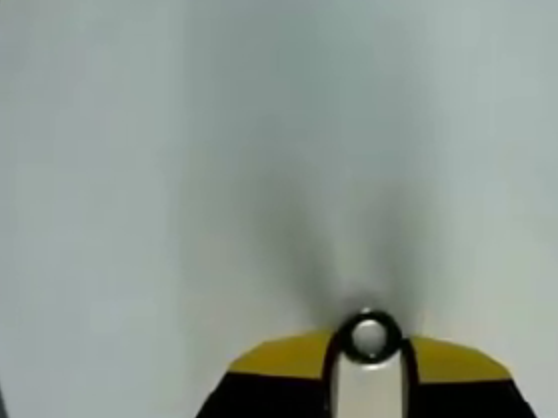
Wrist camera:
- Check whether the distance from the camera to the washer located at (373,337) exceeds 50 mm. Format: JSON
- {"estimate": true}
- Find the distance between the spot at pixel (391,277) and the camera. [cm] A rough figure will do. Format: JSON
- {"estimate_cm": 13}
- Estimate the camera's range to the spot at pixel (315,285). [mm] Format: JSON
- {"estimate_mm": 130}
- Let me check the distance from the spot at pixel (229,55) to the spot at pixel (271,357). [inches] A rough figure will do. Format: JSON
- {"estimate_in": 4}
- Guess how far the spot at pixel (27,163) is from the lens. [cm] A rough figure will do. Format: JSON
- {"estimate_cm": 15}
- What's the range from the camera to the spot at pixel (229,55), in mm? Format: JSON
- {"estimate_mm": 138}
